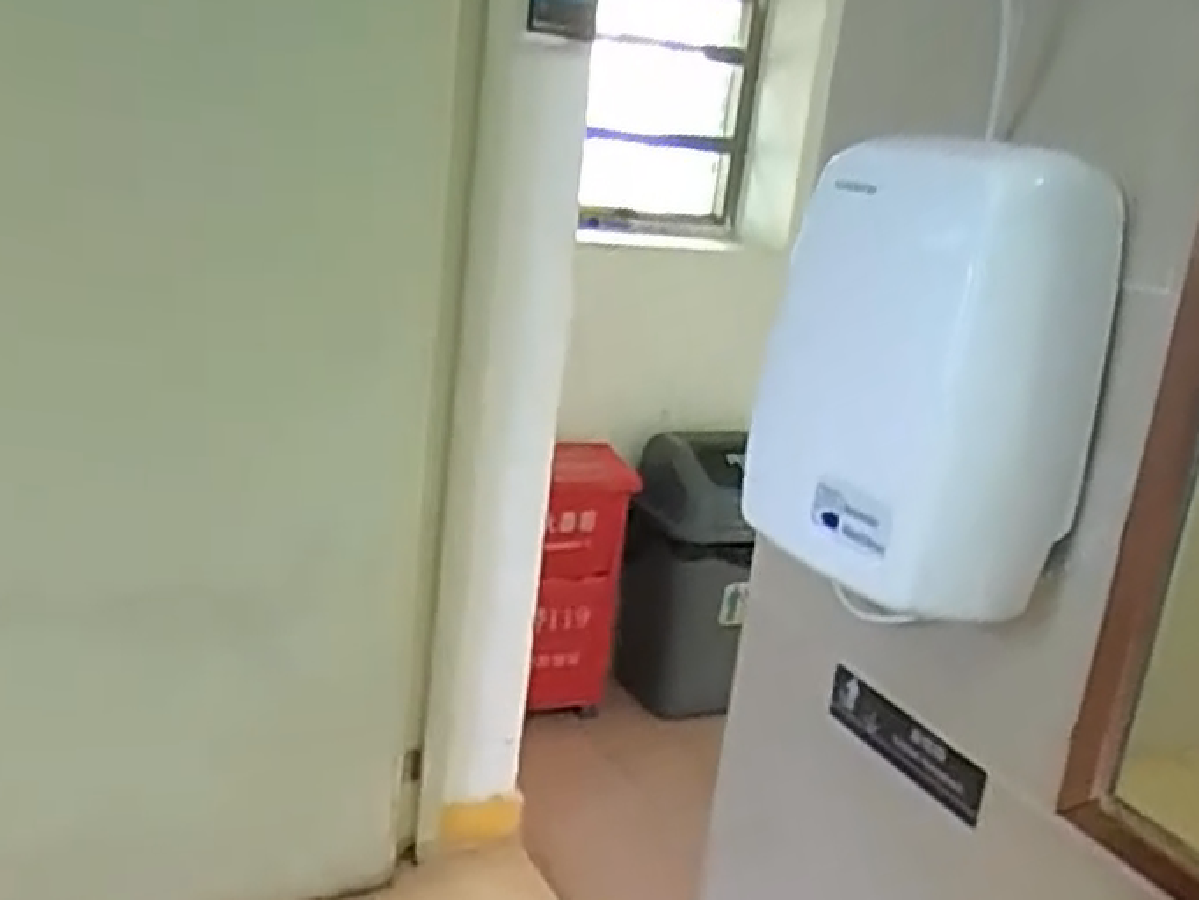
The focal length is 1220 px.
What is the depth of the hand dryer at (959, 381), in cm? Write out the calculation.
Opposite edges: (986, 141), (892, 613)
True size: about 27.7 cm
Size in the image = sqrt((986 - 892)^2 + (613 - 141)^2) = 481 px
Depth = focal length * true size / size in the image = 1220 * 27.7 / 481 = 70.3 cm
